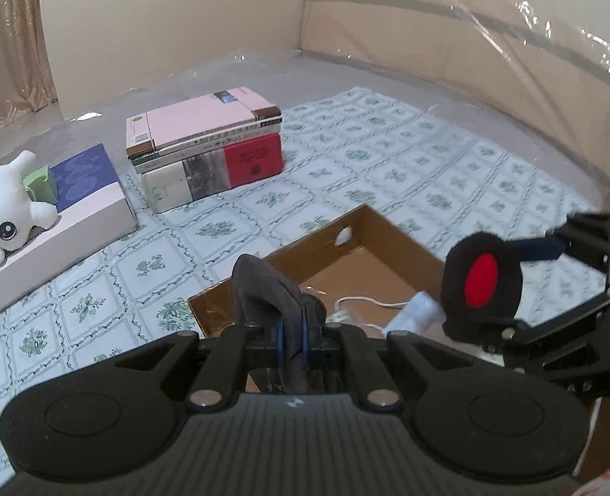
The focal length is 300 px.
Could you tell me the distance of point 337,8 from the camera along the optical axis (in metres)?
1.100

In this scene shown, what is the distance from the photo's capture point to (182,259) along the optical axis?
1.154 ft

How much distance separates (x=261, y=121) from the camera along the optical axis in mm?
422

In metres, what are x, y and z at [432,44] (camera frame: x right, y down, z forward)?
(0.499, -0.776, 0.901)

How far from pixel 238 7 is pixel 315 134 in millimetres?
985

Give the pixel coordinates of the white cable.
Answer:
(386, 305)

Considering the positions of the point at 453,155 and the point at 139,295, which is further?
the point at 453,155

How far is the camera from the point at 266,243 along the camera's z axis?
37.4 cm

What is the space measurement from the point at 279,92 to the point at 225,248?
63.2cm

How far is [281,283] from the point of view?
5.38 inches

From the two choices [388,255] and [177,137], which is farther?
[177,137]

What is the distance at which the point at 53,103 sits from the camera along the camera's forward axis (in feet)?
3.631

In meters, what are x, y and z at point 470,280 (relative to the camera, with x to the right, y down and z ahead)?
(0.107, 0.022, 0.174)

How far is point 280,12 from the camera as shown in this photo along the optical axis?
115.9cm

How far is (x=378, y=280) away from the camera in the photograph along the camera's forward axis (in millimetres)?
334

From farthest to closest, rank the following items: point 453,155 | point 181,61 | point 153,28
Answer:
point 181,61 > point 153,28 > point 453,155

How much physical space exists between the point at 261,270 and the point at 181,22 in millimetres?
1287

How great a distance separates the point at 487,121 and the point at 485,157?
304mm
